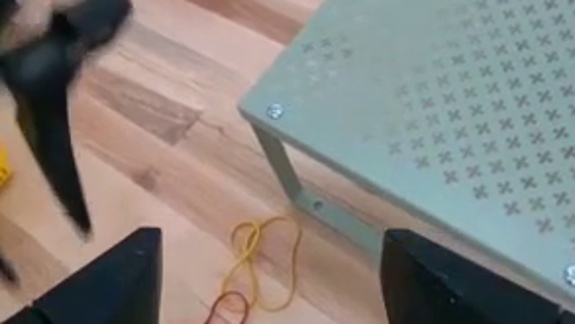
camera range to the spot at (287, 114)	36.5 cm
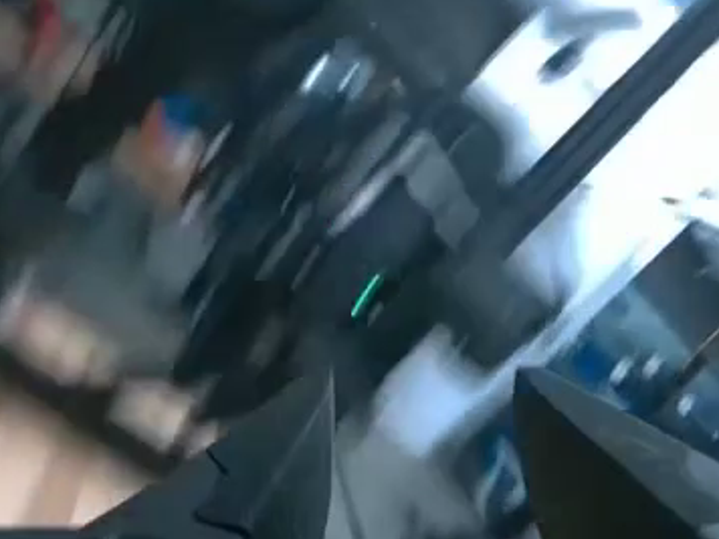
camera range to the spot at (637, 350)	445.2 cm
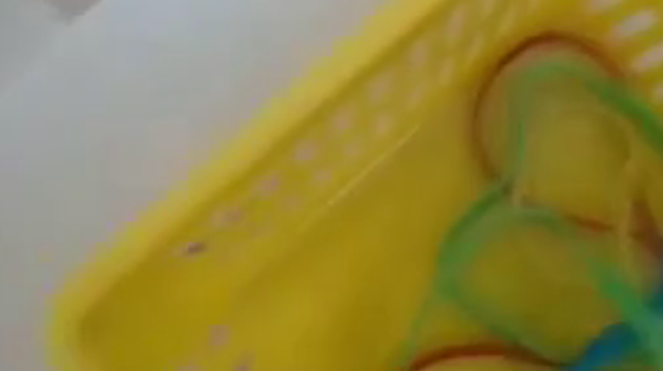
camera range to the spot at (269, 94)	16.5 cm
